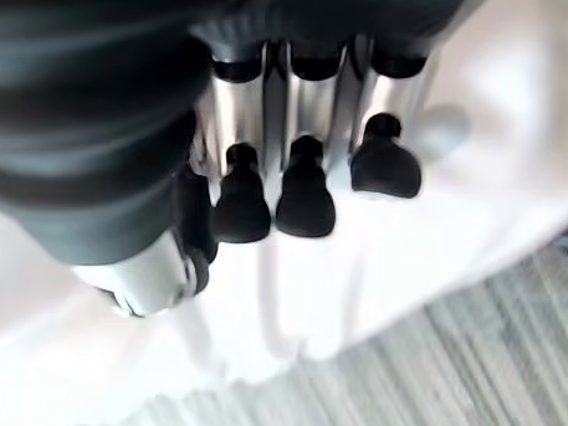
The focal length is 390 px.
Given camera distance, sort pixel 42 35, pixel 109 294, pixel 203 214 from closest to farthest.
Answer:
pixel 42 35
pixel 109 294
pixel 203 214

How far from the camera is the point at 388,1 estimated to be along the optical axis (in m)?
0.083

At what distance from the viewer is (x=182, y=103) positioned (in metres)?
0.057

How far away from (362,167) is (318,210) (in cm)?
1.7

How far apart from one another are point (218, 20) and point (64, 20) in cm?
3.1

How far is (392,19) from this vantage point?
3.50 inches

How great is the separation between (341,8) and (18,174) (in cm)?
6.6

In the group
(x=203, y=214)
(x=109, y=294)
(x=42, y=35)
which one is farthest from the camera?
(x=203, y=214)

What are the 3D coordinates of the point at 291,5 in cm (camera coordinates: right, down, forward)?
(0.1, -3.7, 7.2)

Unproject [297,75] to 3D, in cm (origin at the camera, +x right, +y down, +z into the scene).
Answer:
(0.3, -3.5, 10.3)

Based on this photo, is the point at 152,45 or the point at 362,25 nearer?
the point at 152,45

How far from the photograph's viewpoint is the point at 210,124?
4.38 inches

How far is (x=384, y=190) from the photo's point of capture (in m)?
0.111

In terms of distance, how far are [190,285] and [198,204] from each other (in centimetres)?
2.2

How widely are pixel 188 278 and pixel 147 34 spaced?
0.196 ft

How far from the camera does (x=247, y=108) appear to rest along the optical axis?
0.353 feet

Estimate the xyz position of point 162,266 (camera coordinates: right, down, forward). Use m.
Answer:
(-0.025, 0.011, 0.078)

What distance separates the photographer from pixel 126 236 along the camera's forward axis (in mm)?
64

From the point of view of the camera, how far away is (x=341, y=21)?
0.085 m

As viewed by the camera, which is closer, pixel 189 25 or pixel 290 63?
pixel 189 25

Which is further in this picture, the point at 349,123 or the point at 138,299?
the point at 349,123

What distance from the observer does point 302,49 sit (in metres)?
0.094

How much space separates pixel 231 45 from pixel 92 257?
48 mm
